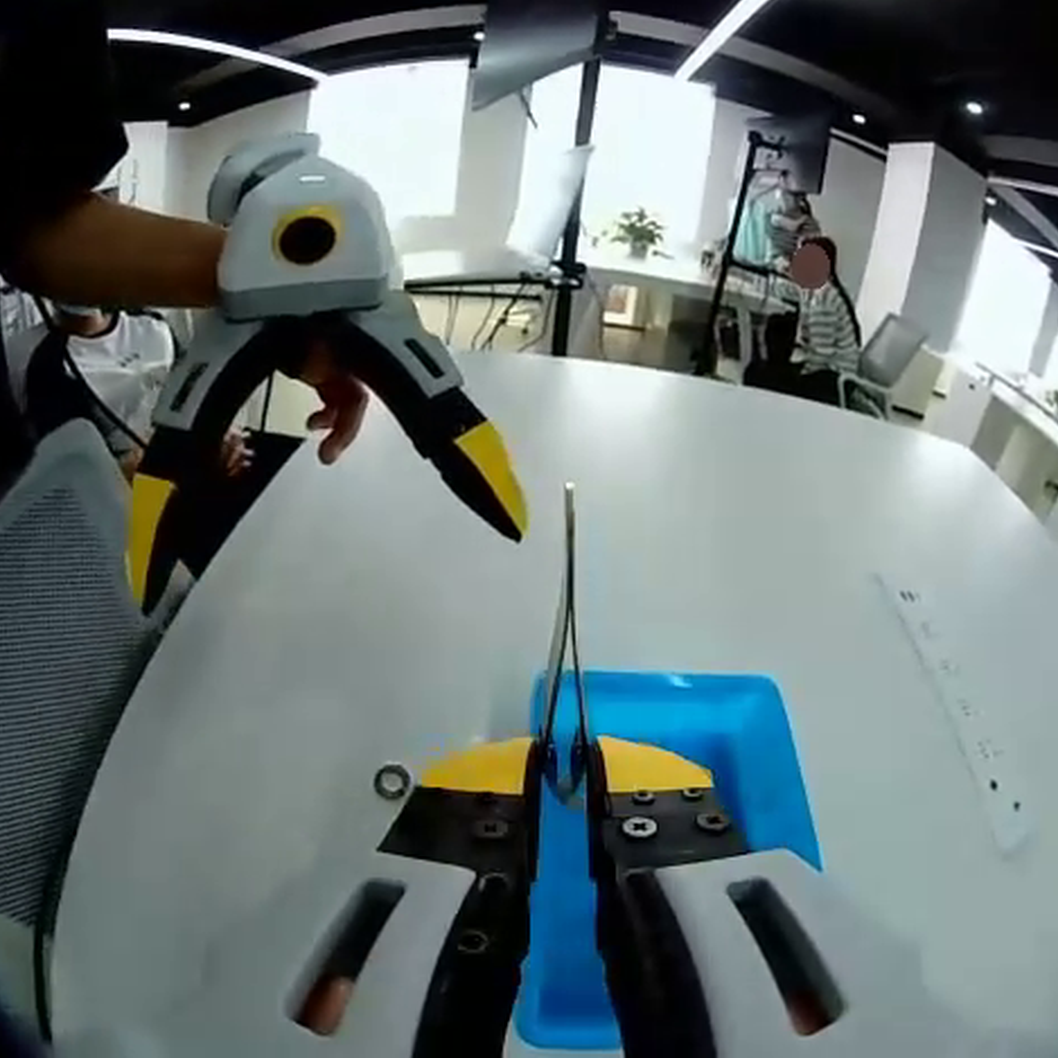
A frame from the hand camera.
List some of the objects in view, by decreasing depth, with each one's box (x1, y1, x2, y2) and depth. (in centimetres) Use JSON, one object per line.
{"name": "green potted plant", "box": [611, 208, 665, 259], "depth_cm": 263.5}
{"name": "gray mesh chair", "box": [839, 314, 927, 420], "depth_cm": 164.7}
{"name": "blue plastic tray", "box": [517, 670, 821, 1049], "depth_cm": 23.0}
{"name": "metal ring", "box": [372, 762, 413, 801], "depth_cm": 20.3}

